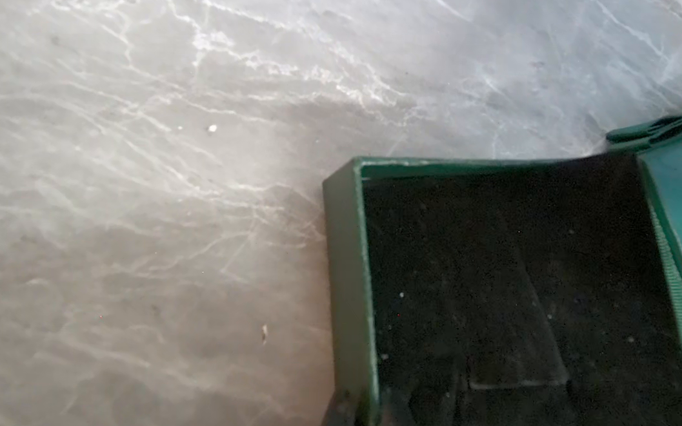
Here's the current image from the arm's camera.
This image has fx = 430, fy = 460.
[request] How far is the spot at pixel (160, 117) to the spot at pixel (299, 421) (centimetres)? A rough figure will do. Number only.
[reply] 8
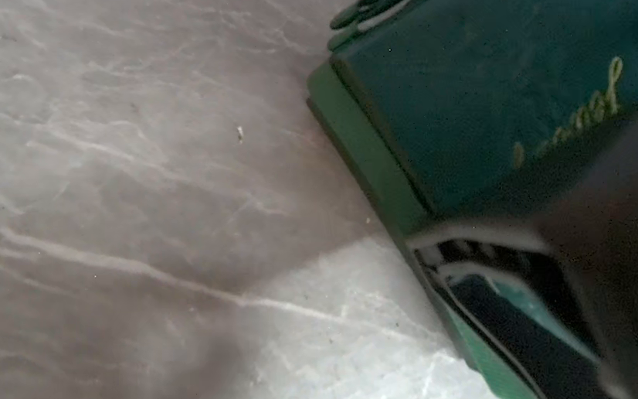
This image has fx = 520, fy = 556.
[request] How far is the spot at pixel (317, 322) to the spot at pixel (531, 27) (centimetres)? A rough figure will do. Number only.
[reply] 8
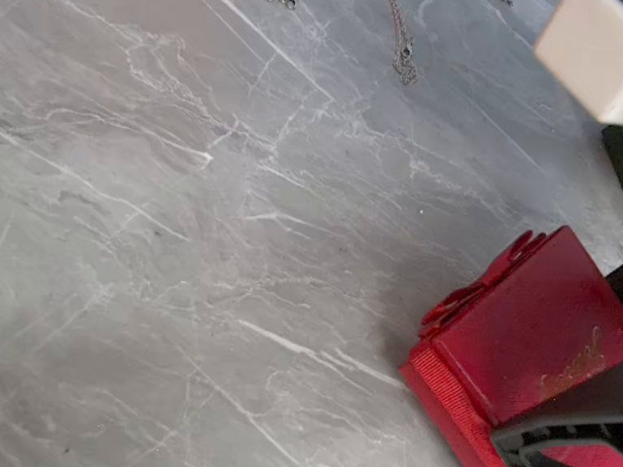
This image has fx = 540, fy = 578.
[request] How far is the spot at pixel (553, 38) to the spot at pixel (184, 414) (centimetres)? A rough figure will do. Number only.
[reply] 16
